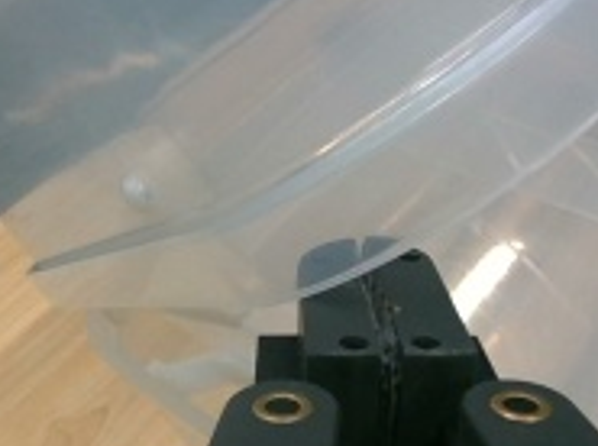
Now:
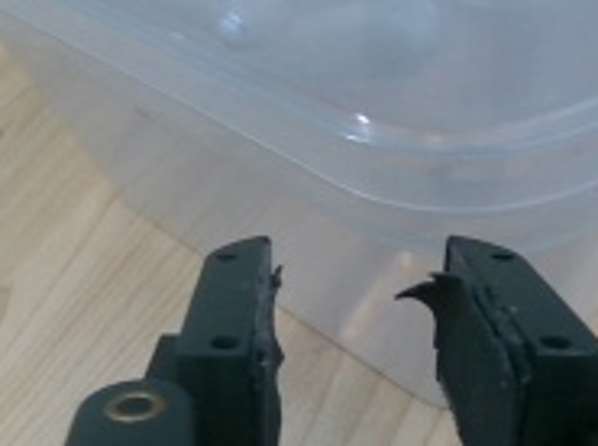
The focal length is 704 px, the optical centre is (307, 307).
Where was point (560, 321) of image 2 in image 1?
on the gripper
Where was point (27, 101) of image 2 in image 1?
[130, 379]
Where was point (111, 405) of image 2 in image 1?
on the gripper
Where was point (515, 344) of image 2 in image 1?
on the gripper
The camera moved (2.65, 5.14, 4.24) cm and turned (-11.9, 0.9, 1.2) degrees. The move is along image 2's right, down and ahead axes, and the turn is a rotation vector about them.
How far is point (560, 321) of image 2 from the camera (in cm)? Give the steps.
Same point in image 1: it moves with the camera, so can't triangulate
Estimated depth ≈ 8.5 cm
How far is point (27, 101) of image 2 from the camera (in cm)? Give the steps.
Same point in image 1: (130, 379)
Lens distortion: small
Corrected for the turn = (130, 379) rotated by (11.9, -0.9, -1.2) degrees = (118, 236)
Disparity in y = 236 − 101 = 135 px
Pixels from centre = 236 − 307 = -71 px
Depth = (focal length × move down − pixels from centre × move ahead) / disparity = (704 × 5.14 − (-71) × 4.24) / 135 = (3618.56 − (-301.04)) / 135 = 3919.6 / 135 = 29.0 cm
